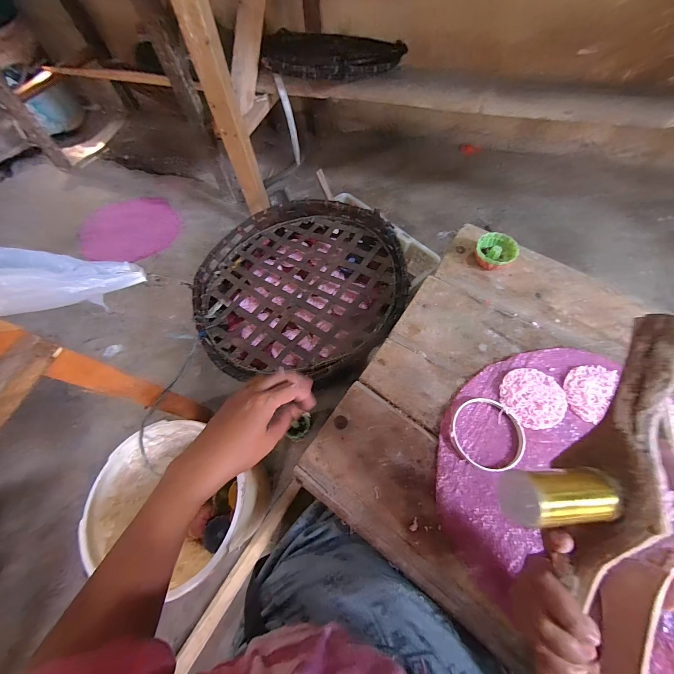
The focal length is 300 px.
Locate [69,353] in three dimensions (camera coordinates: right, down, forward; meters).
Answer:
(-0.340, 0.020, 0.385)

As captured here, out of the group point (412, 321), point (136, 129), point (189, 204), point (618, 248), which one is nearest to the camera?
point (412, 321)

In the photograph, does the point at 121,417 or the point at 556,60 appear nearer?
the point at 121,417

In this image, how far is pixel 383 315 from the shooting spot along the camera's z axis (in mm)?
560

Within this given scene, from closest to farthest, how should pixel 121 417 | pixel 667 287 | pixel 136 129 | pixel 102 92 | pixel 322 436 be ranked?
1. pixel 322 436
2. pixel 121 417
3. pixel 667 287
4. pixel 136 129
5. pixel 102 92

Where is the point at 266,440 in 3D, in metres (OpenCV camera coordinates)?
(-0.072, 0.105, 0.309)

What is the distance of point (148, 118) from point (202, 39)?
921mm

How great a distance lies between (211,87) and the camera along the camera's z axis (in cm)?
66.3

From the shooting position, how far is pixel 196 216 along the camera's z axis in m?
1.124

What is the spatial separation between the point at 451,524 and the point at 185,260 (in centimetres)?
104.3

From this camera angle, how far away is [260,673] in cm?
21.3

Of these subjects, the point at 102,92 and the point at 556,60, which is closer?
the point at 556,60

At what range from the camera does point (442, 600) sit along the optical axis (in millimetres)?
334

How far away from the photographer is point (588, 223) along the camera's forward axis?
1.015 metres

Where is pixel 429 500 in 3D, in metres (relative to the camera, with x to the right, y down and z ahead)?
(0.110, 0.195, 0.362)

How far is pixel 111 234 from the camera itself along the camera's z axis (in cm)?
104.9

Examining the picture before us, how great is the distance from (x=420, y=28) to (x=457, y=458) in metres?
1.398

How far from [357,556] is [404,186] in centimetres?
116.1

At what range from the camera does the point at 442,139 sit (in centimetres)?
121.9

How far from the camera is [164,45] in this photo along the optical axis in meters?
0.735

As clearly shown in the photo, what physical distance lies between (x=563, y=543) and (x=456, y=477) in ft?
0.485

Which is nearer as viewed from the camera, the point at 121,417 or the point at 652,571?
the point at 652,571

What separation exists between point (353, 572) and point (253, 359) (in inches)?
14.05
